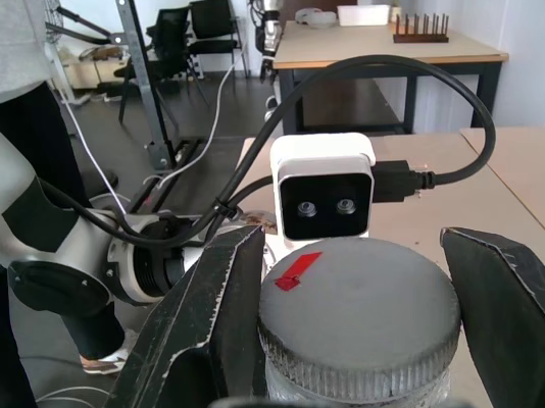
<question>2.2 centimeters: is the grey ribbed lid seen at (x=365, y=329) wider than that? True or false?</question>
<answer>true</answer>
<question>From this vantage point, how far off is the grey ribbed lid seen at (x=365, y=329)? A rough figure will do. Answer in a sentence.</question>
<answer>The range from the camera to the grey ribbed lid seen at (x=365, y=329) is 8 centimeters.</answer>
